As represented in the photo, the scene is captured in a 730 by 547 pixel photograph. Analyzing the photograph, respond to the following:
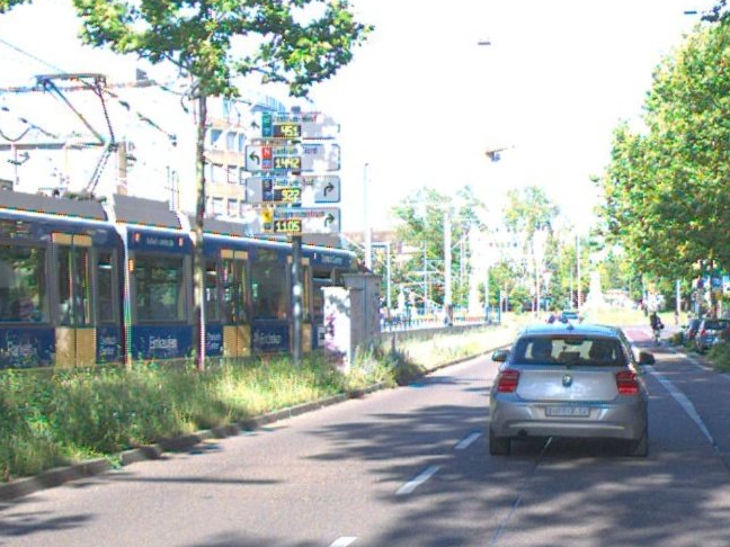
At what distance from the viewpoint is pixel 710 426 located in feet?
81.4

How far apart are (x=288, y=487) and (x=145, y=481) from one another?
1458 millimetres

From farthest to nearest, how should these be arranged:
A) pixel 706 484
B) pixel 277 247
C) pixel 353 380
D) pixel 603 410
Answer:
pixel 277 247, pixel 353 380, pixel 603 410, pixel 706 484

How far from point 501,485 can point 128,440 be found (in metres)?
4.75

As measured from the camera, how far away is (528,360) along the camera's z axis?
19128 millimetres

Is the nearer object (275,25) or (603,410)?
(603,410)

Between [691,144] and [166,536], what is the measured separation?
144 feet

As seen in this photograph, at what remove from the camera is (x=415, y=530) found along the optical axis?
1287 centimetres

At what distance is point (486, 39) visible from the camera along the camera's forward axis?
48.4 meters

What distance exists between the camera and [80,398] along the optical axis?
21.0 metres

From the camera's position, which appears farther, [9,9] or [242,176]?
[242,176]

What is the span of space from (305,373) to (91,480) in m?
14.6

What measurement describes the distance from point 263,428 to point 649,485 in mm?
8679

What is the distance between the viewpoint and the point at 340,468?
18001 millimetres

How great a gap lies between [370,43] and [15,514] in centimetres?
1592

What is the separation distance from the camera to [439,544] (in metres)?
12.3

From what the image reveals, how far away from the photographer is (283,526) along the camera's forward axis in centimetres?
1323

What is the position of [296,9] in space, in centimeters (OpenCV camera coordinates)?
(-102, -384, 2817)

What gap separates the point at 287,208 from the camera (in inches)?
1388

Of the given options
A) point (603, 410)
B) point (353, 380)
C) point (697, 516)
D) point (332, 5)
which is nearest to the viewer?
point (697, 516)

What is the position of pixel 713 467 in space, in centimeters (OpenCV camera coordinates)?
(349, 187, 1802)

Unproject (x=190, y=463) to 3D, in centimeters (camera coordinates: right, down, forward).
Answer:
(-173, 182, 1857)
